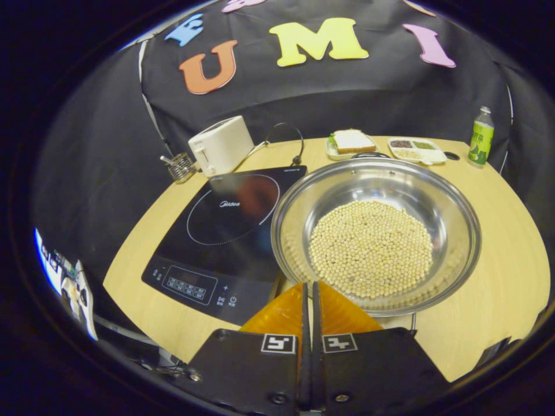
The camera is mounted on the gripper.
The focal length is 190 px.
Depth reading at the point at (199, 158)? 52.0 centimeters
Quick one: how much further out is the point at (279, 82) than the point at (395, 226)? 34.4 centimeters
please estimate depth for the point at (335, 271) 22.6 centimeters
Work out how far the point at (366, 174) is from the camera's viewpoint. 29.5 centimeters
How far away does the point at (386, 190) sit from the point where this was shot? 28.2 centimeters
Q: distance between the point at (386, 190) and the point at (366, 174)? 4.9 centimeters
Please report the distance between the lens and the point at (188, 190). 57.3 centimeters
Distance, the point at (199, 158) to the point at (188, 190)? 12.9 centimeters
